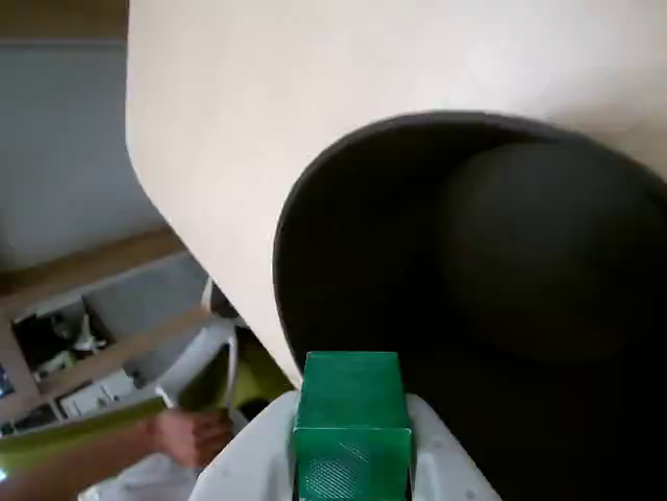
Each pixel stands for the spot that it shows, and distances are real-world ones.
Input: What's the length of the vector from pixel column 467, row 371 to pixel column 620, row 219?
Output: 9.3 cm
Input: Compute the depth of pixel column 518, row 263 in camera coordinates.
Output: 16.8 cm
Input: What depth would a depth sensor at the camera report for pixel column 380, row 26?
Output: 18.3 cm
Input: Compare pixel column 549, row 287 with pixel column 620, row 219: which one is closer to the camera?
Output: Pixel column 620, row 219
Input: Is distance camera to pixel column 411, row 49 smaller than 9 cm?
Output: No
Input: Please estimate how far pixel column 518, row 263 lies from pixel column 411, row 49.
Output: 11.3 cm
